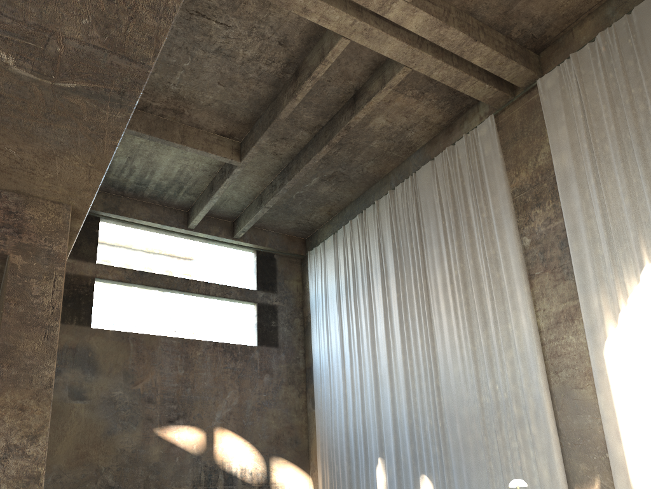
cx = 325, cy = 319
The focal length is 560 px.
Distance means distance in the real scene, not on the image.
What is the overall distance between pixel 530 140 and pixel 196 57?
22.0 ft

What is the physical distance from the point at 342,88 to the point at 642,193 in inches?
245

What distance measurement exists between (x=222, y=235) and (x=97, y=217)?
3.47 metres

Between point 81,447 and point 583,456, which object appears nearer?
point 583,456

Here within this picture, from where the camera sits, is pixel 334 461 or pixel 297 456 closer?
pixel 334 461

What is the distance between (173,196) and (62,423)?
661 cm

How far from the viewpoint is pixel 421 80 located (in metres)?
11.7

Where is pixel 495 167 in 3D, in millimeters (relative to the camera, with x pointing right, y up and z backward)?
(3502, 3146, -11504)

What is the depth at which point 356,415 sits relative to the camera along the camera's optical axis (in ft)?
47.8

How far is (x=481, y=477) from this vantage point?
10.8 metres

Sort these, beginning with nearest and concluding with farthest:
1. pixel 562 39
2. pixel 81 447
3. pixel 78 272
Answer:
pixel 562 39 < pixel 81 447 < pixel 78 272

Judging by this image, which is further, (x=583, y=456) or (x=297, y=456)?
(x=297, y=456)

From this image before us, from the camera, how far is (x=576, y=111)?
10.0 meters

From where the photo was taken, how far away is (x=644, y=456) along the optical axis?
27.2ft

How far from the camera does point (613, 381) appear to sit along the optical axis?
878cm

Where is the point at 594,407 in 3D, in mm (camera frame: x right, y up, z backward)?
(4440, -1443, -9213)

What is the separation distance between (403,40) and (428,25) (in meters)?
0.52

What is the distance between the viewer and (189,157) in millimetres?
13815

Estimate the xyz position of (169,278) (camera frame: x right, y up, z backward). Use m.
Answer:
(-4.40, 1.17, -15.76)

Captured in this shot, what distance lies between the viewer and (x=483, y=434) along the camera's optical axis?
426 inches

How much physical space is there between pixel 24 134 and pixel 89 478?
35.8 feet

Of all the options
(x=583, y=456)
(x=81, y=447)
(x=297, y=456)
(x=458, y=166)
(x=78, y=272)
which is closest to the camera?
(x=583, y=456)

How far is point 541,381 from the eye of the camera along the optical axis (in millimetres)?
9936
